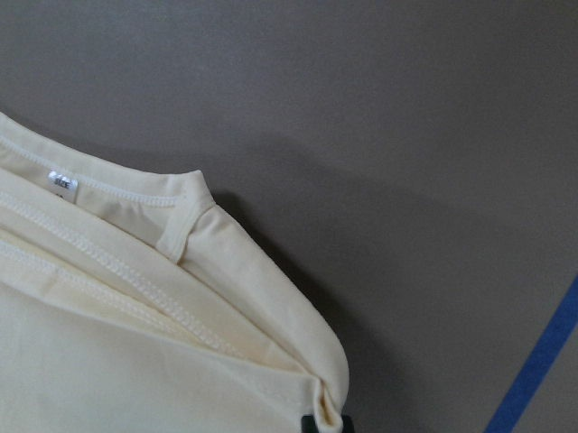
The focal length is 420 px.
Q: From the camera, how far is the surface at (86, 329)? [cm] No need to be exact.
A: About 22 cm from the camera.
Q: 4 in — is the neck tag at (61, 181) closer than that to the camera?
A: No.
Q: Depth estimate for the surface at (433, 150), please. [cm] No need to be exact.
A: About 19 cm from the camera.
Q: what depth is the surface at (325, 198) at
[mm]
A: 202 mm.
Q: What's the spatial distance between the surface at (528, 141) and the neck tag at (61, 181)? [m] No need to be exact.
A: Roughly 0.23 m.
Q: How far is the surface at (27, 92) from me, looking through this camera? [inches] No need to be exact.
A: I'd say 9 in.
